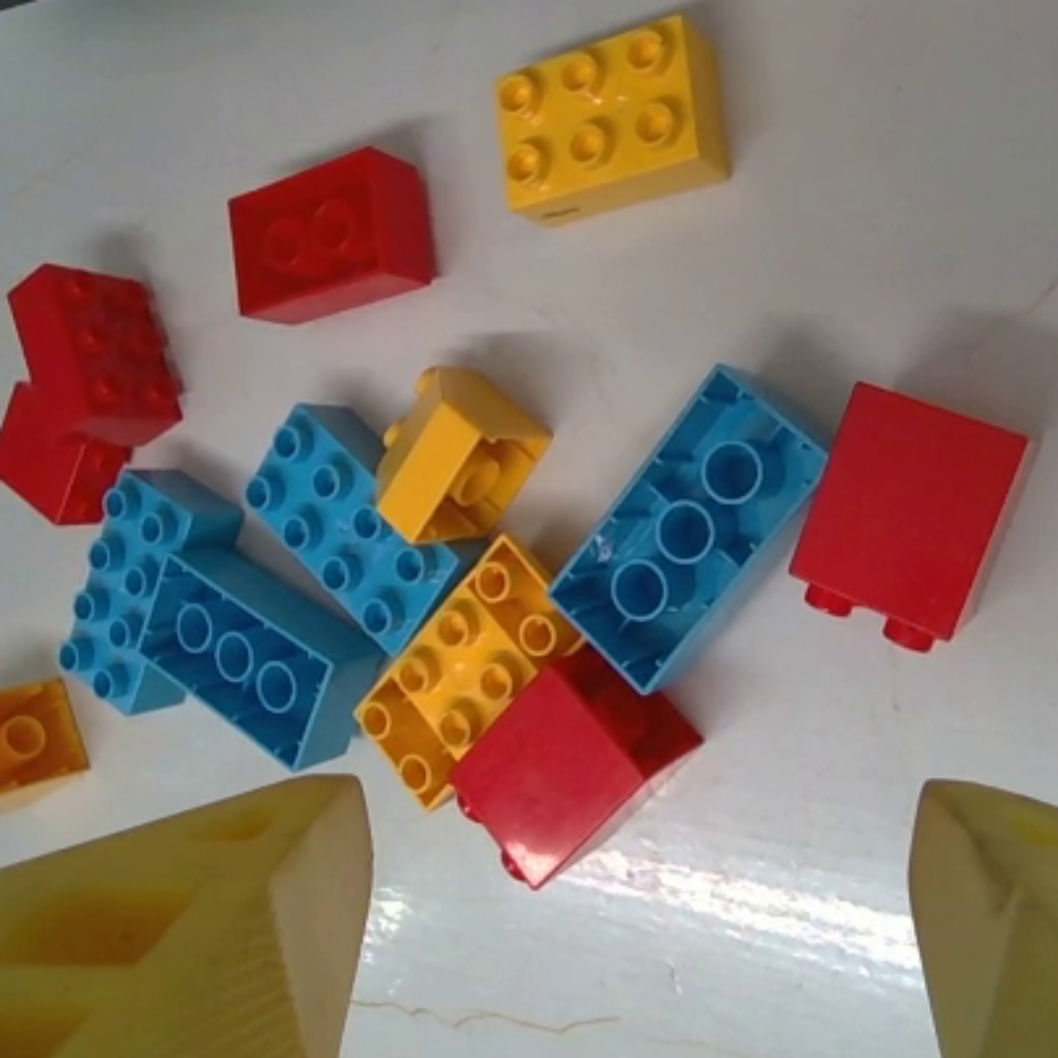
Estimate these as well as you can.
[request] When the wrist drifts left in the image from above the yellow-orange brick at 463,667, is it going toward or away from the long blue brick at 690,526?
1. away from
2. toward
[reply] 1
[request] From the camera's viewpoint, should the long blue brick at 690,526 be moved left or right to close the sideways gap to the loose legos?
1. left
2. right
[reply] 1
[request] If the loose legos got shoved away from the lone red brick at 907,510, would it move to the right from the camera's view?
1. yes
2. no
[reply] 2
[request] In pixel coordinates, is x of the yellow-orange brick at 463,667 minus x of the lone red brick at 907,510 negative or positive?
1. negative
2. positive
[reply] 1
